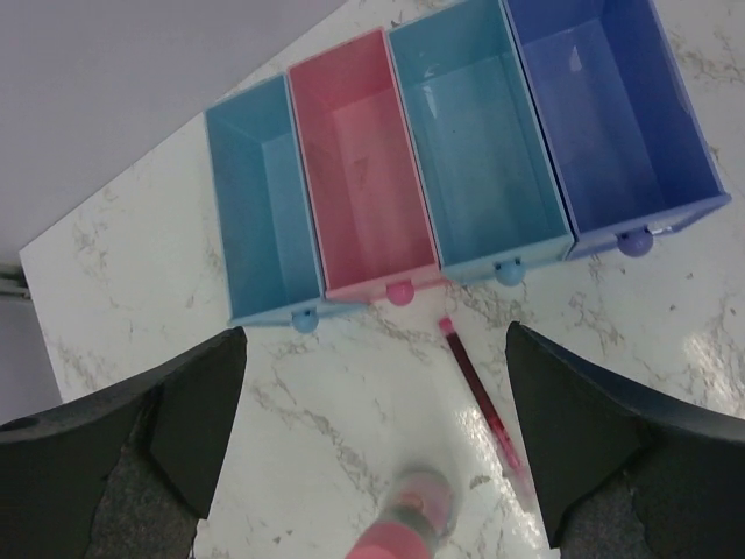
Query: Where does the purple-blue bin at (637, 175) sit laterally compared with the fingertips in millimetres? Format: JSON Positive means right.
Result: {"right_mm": 176}
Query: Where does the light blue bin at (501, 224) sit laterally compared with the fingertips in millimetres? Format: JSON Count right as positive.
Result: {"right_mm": 90}
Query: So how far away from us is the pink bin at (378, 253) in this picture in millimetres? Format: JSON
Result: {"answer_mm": 359}
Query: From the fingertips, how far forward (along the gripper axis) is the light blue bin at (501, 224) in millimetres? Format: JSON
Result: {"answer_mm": 161}
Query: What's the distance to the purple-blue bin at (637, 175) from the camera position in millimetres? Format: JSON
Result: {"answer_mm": 304}
